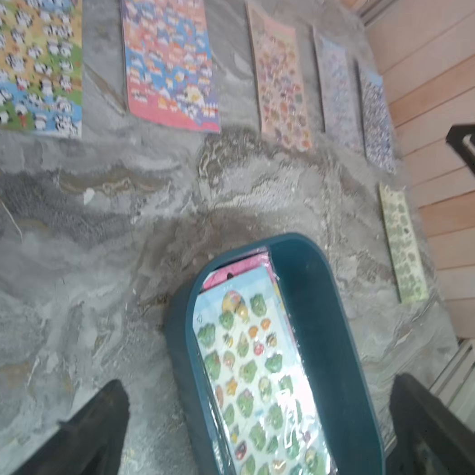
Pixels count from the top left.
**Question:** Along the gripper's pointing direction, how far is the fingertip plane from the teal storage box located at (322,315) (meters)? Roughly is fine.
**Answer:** approximately 0.17 m

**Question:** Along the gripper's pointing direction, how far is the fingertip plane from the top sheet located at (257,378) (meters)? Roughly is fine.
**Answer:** approximately 0.12 m

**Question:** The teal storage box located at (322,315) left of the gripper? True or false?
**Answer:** false

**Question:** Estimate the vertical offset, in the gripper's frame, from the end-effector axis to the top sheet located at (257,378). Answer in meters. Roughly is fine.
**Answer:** down: 0.15 m

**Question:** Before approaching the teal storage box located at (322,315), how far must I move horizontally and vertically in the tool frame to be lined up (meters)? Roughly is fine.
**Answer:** right: 0.06 m, down: 0.13 m

